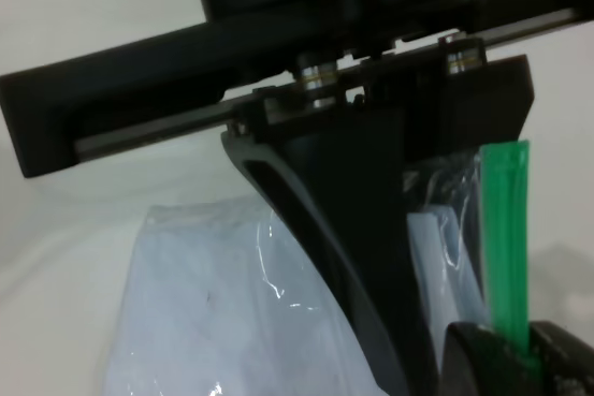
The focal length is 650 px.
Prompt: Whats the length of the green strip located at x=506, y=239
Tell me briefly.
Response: It comes to about 3.4 cm.

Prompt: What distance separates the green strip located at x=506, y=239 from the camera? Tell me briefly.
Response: Close to 11.4 cm.

